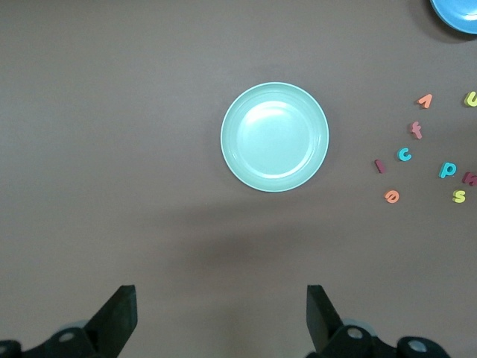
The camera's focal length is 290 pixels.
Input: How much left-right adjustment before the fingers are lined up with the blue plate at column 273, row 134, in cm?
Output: right: 7.1
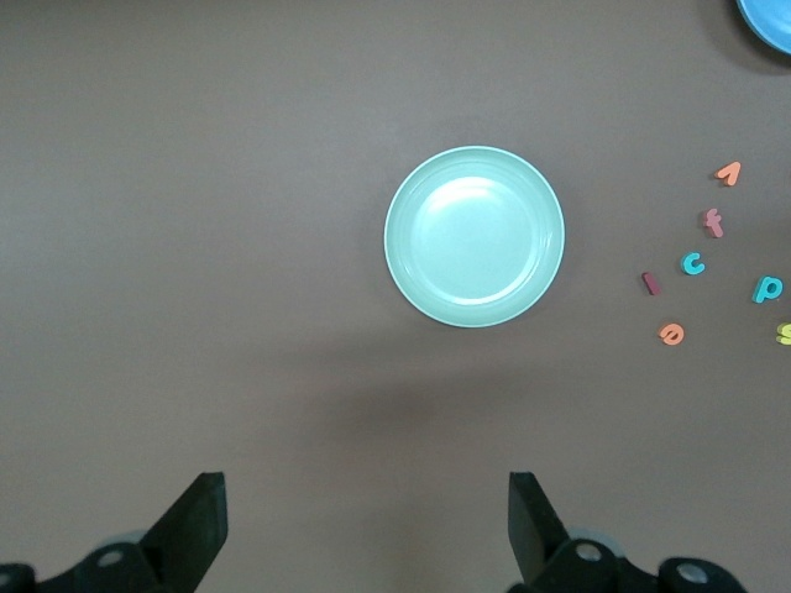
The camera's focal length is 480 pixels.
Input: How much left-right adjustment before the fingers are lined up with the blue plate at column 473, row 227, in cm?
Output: right: 9.4
